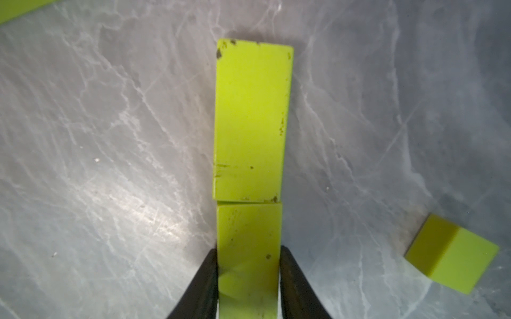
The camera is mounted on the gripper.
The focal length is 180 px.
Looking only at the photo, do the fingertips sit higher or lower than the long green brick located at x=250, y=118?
In the photo, the fingertips appear lower than the long green brick located at x=250, y=118.
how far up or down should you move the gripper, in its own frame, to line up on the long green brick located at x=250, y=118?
Move the gripper 7 cm up.
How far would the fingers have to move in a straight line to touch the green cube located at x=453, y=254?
11 cm, roughly.
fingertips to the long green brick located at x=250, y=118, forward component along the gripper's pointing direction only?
Roughly 1 cm.
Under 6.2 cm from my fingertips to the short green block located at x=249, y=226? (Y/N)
Y
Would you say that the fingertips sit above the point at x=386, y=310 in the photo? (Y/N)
Y.
